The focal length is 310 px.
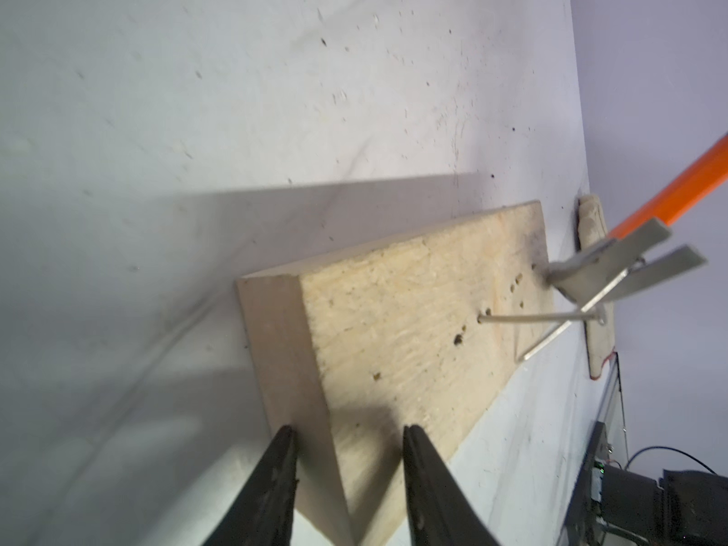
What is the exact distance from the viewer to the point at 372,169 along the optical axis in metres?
0.151

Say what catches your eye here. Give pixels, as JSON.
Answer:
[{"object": "nail", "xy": [543, 343]}]

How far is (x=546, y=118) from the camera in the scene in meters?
0.379

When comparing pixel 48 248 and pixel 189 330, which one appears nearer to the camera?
pixel 48 248

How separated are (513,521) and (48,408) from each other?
30.9 cm

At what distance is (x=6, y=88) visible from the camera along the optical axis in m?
0.067

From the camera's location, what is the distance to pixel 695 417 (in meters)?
0.589

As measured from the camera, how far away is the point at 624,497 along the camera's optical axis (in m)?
0.377

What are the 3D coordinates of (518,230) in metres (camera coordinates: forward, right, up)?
(0.177, 0.087, 0.023)

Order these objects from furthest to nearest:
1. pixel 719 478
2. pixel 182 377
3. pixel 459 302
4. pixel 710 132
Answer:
pixel 710 132
pixel 719 478
pixel 459 302
pixel 182 377

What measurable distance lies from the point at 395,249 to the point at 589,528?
0.486 metres

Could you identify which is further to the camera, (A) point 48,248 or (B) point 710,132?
(B) point 710,132

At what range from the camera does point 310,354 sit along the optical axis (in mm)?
79

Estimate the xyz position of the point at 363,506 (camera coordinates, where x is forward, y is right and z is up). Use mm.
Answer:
(86, 0, -61)

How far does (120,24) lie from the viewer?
0.268 ft

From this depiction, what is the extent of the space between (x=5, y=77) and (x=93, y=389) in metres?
0.071

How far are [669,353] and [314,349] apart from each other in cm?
78.5

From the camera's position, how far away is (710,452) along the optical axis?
1.930 feet
